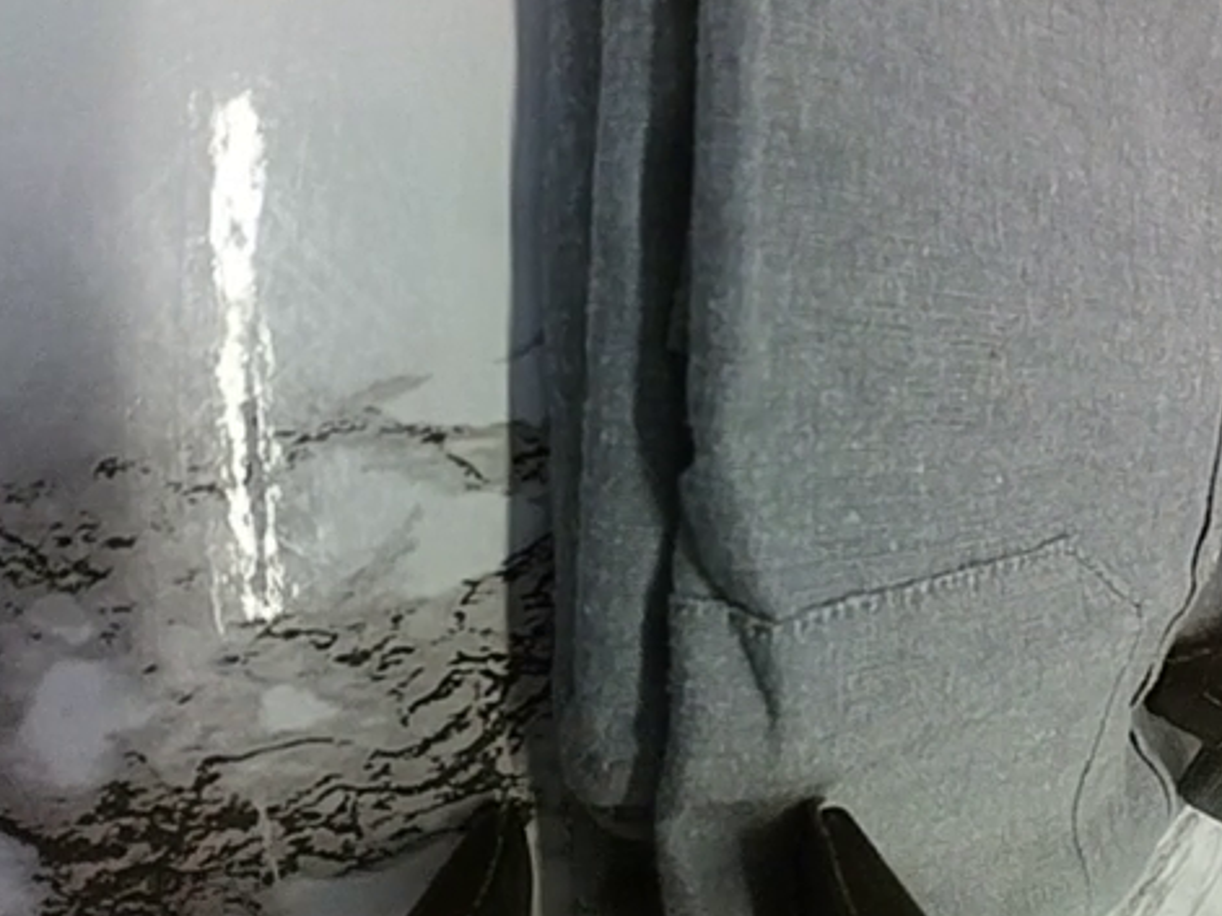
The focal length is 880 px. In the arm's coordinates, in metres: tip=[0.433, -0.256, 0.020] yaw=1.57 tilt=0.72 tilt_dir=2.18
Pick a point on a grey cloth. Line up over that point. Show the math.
Grey cloth: at (969, 169)
Spot straight below the gripper: (637, 833)
Offset right in the image: about 0.058 m
Offset up in the image: about 0.085 m
Image right, in the arm's axes = (cos(yaw), sin(yaw)) = (cos(1.57), sin(1.57)) = (0.001, 1.000)
Image up, in the arm's axes = (-sin(yaw), cos(yaw)) = (-1.000, 0.001)
Move = offset right * image right + offset up * image up = 0.058 * (0.001, 1.000) + 0.085 * (-1.000, 0.001) = (-0.085, 0.058) m
Target = tip + move = (0.433, -0.256) + (-0.085, 0.058) = (0.348, -0.198) m
Length of the move = sqrt((-0.085)^2 + 0.058^2) = 0.103 m
Lined up to begin with (within 0.02 m)? 0.103 >= 0.02, so no
